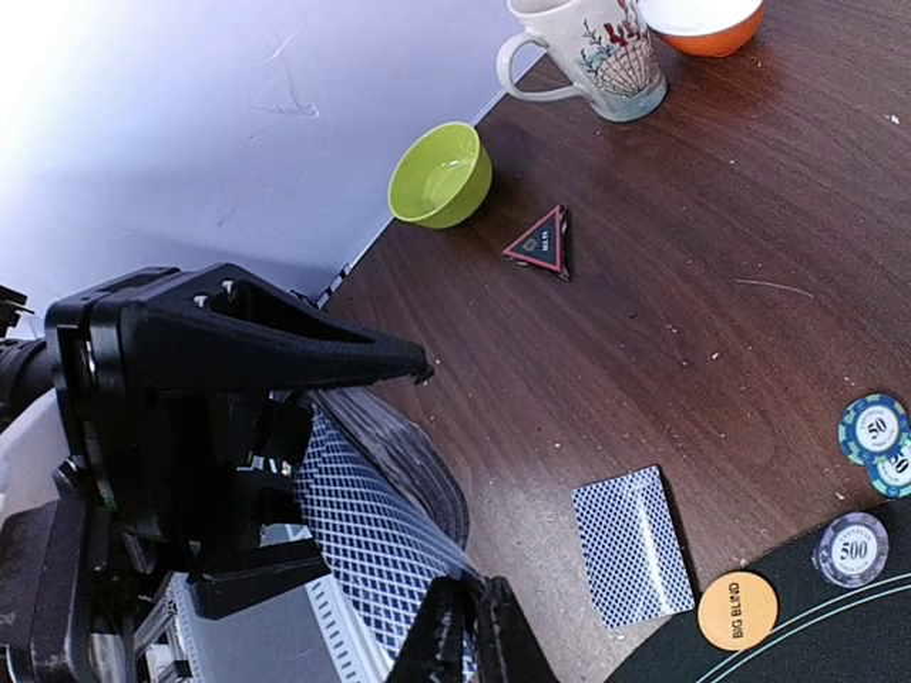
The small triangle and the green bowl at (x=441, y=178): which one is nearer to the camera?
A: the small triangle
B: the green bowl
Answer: A
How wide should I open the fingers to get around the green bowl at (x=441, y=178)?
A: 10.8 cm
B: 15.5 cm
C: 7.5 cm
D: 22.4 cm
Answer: A
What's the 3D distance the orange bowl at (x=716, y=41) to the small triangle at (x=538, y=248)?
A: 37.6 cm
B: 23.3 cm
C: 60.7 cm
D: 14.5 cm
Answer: B
